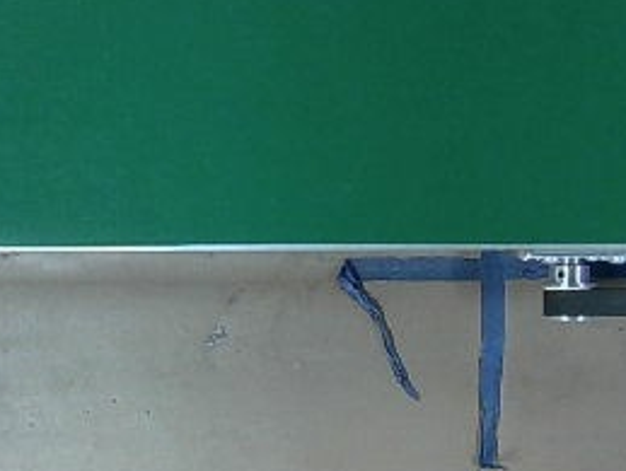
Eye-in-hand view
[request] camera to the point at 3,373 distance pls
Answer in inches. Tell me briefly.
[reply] In camera coordinates, the point at 3,373 has a depth of 19 inches.
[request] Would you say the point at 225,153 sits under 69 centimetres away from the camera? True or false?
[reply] true
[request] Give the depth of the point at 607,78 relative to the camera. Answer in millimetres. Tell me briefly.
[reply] The z-distance from the camera to the point at 607,78 is 406 millimetres.
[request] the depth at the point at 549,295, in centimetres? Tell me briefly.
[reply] The point at 549,295 is at a depth of 43 centimetres.
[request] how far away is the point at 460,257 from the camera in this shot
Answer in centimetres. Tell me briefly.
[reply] From where the picture was taken, the point at 460,257 is about 48 centimetres away.
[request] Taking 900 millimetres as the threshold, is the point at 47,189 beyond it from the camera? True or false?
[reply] false
